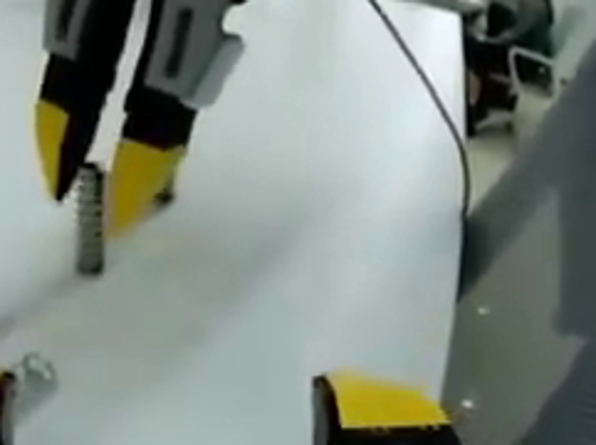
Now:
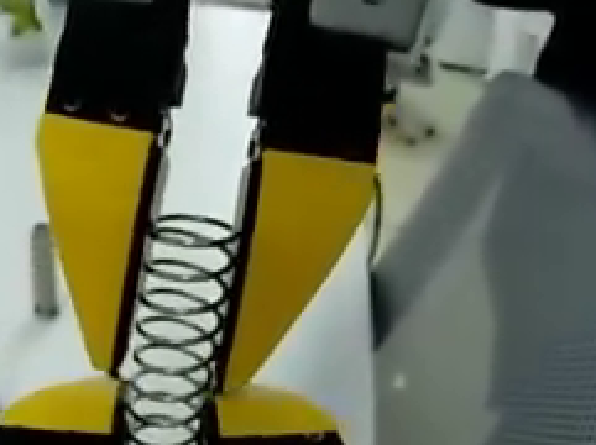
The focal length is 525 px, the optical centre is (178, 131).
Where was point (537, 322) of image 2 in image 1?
out of view
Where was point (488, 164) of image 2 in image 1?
[578, 123]
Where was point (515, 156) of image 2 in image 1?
out of view
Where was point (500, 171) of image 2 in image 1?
[588, 129]
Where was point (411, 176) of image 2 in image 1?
hidden
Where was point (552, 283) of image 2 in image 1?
out of view
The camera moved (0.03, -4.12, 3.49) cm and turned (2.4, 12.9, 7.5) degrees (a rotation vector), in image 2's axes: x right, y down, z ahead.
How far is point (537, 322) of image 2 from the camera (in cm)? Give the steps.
Same point in image 1: out of view, so can't triangulate
Estimated depth ≈ 18.1 cm
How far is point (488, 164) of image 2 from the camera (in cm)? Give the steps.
Same point in image 1: (578, 123)
Lens distortion: too large to triangulate
Estimated depth ≈ 27.1 cm
